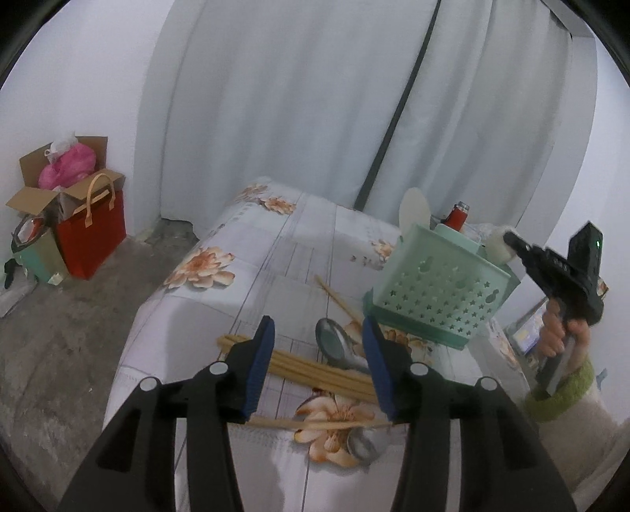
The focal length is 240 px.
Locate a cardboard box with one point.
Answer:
(59, 177)

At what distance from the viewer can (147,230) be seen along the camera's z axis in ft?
3.168

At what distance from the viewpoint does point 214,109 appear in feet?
2.577

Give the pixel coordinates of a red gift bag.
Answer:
(91, 232)

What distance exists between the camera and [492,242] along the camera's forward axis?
0.261 metres

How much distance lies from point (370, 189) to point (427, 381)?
3.359 ft

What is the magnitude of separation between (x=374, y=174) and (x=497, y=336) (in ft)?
2.663

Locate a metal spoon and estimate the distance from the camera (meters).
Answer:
[335, 340], 0.228 meters

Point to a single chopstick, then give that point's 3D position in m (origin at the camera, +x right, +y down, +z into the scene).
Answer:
(338, 301), at (0.030, 0.047, 0.314)

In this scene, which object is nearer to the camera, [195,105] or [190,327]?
[190,327]

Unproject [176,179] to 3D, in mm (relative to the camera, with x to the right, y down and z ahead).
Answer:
(-656, -406, 958)

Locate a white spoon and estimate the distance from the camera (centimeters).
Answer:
[498, 245], 25.2 centimeters

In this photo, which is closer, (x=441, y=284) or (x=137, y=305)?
(x=441, y=284)

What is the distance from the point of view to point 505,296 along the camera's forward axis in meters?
0.250

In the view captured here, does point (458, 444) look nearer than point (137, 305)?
Yes

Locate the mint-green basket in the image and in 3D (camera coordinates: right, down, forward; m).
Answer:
(440, 291), at (0.155, 0.033, 0.270)

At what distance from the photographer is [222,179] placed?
3.122ft

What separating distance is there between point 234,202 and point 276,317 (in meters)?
0.336

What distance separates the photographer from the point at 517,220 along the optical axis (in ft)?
3.495

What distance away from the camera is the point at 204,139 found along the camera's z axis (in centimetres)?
85.7

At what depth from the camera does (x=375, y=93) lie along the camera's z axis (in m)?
0.763

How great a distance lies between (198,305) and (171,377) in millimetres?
90

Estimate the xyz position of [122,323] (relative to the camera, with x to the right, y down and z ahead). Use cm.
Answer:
(-62.8, 18.8, 58.7)
